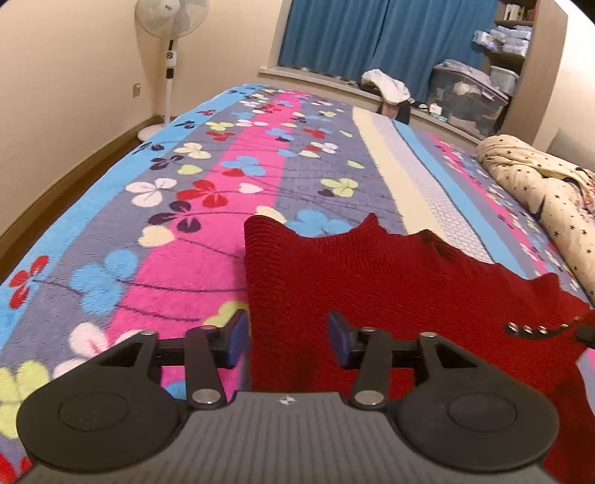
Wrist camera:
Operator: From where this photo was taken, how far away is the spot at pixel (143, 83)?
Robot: 1403 mm
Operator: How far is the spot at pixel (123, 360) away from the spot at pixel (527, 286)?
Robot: 532 mm
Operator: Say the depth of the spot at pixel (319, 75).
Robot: 2001 mm
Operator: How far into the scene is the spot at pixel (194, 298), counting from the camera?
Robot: 224 mm
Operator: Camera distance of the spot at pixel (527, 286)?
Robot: 340 mm
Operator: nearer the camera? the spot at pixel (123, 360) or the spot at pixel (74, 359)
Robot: the spot at pixel (123, 360)
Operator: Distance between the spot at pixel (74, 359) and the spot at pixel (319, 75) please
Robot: 2455 mm
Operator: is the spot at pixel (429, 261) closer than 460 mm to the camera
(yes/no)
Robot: yes
